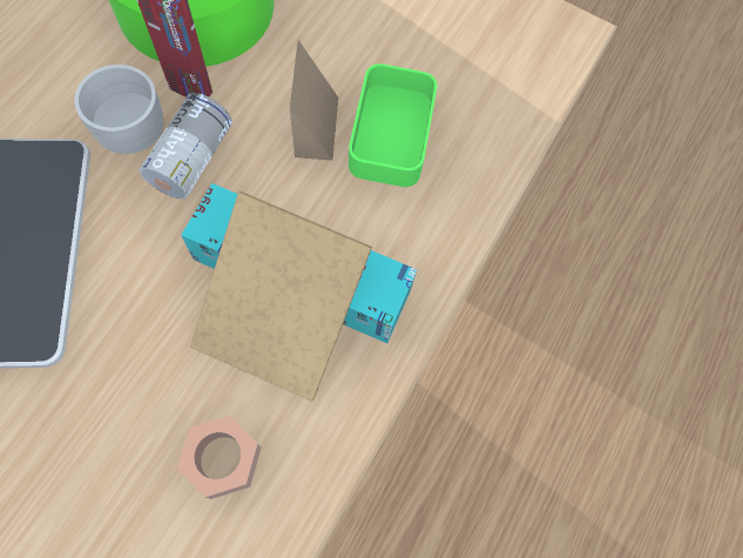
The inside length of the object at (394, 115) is 7cm.
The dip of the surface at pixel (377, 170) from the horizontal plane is 89°.
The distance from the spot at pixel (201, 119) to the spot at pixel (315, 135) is 7cm.
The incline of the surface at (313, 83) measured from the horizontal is 66°.
